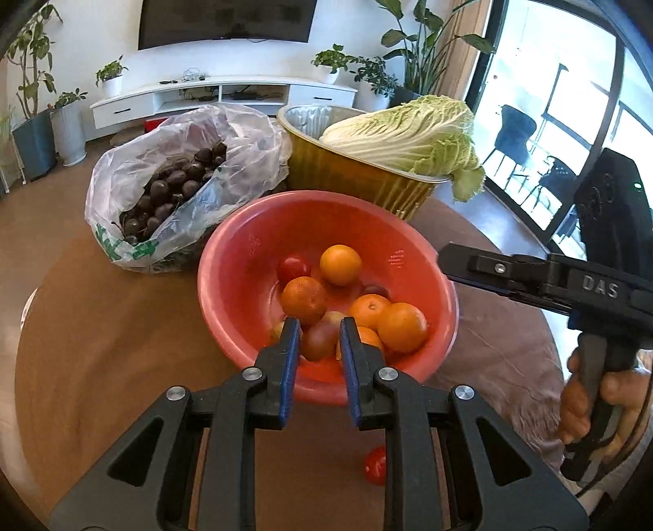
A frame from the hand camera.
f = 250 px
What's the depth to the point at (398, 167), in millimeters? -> 256mm.
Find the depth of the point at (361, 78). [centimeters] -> 164.9cm.
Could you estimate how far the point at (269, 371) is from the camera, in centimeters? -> 8.3cm.
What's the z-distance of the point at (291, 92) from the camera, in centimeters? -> 154.0cm.
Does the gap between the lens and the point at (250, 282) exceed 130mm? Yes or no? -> Yes.
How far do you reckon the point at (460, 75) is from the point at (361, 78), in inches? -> 40.6in.
